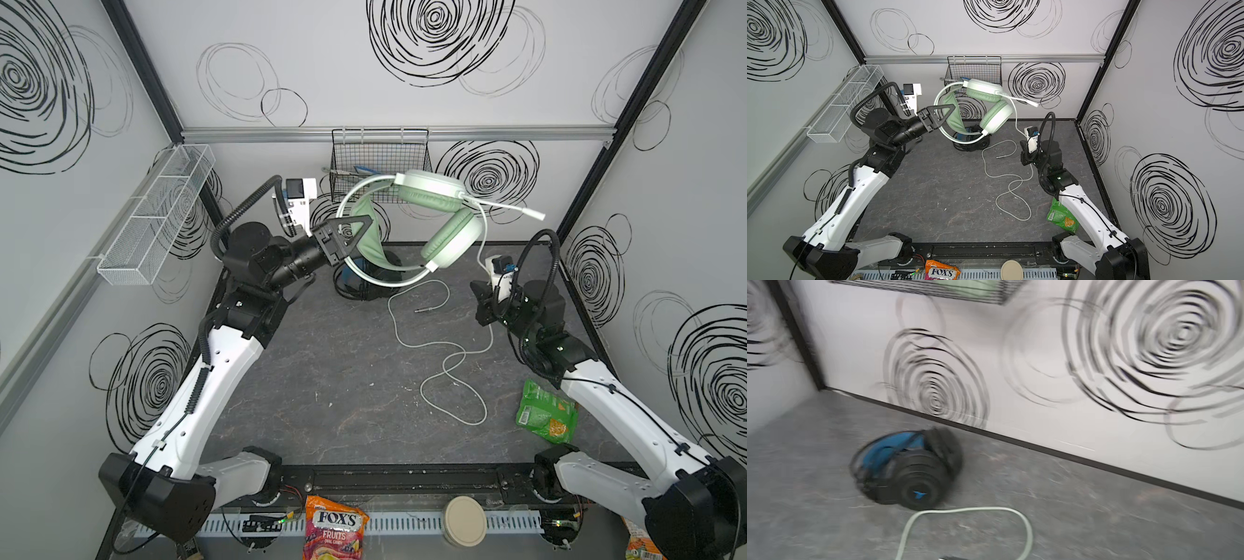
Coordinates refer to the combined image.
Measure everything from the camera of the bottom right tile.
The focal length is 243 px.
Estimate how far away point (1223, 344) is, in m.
0.343
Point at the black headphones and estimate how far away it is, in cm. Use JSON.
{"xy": [908, 471], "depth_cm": 38.1}
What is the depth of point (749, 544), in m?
0.404
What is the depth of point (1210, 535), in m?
0.386
